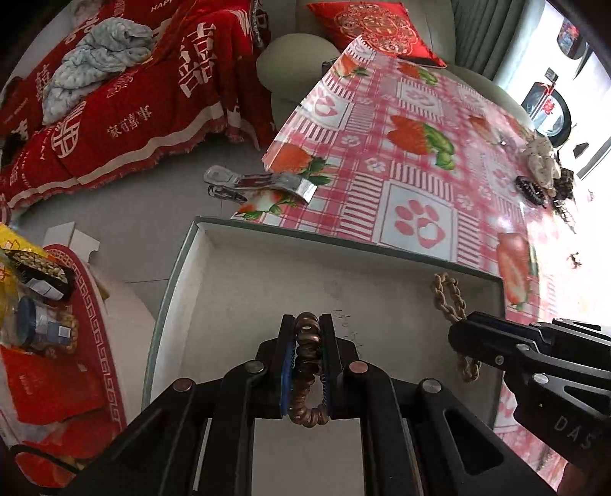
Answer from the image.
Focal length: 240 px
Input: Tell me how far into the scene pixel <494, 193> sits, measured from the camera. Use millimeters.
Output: 199 mm.
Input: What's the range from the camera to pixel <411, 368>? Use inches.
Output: 5.1 in.
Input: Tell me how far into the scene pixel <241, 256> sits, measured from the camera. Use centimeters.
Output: 14.9 cm.
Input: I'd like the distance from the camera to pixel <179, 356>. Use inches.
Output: 4.8 in.
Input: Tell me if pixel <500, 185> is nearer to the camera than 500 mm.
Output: Yes.
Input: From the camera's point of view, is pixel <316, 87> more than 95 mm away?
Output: Yes.
